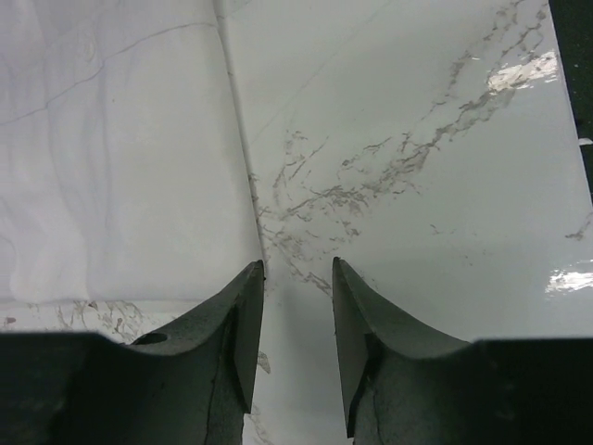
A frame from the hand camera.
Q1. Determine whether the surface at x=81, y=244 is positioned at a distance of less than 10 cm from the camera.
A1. No.

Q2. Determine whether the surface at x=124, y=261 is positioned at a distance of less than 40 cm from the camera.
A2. Yes.

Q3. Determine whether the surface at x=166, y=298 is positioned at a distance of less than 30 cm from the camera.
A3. Yes.

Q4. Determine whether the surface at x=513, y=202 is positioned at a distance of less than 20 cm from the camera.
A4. Yes.

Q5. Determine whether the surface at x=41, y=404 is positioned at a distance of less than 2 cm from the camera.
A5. No.

